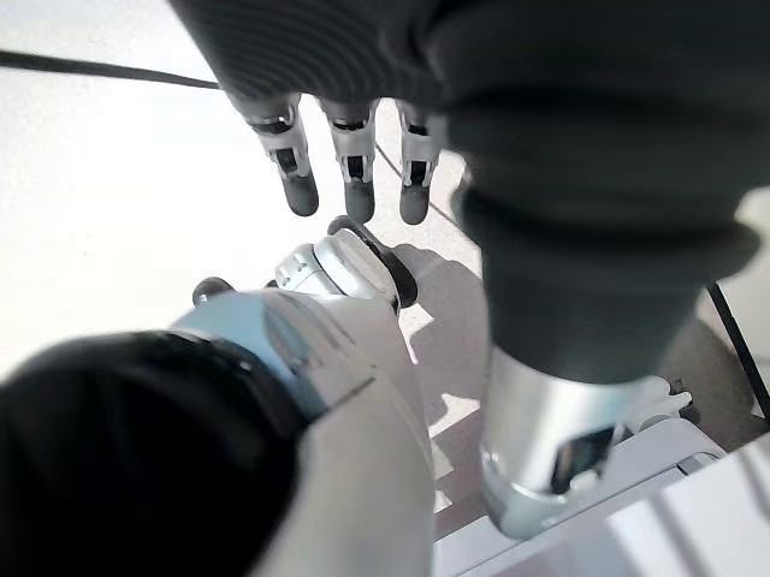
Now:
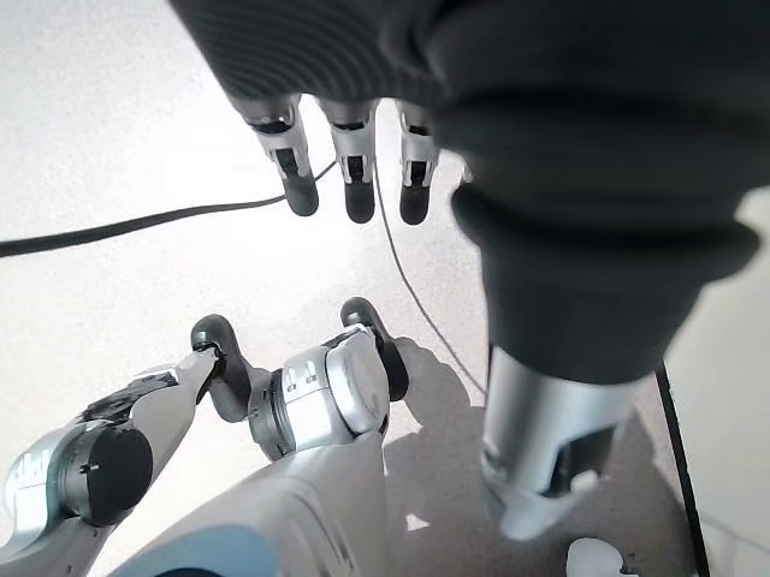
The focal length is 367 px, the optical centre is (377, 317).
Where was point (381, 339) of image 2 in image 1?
[377, 249]
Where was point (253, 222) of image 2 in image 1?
[215, 175]
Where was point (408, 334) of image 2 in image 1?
[406, 241]
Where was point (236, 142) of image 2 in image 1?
[167, 94]
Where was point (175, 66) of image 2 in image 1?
[78, 34]
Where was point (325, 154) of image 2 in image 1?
hidden
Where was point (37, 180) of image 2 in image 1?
out of view
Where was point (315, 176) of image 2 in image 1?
hidden
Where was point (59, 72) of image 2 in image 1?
out of view
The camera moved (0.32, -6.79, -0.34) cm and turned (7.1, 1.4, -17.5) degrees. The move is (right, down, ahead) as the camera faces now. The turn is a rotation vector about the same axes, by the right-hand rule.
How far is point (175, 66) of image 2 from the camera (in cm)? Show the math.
In image 1: (78, 34)
Lens distortion: small
Without the rotation = (78, 34) rotated by (-7.1, -1.4, 17.5) degrees = (178, 27)
Shift in y = 27 - 66 = -39 px
Pixels from centre = 27 - 317 = -290 px
Depth = (focal length · move down - pixels from centre · move ahead) / shift = (367 · (-6.79) - (-290) · (-0.34)) / (-39) = (-2491.93 - 98.6) / (-39) = -2590.53 / (-39) = 66.4 cm
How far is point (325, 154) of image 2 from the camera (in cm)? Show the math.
In image 1: hidden, so can't triangulate
Depth ≈ 64.6 cm
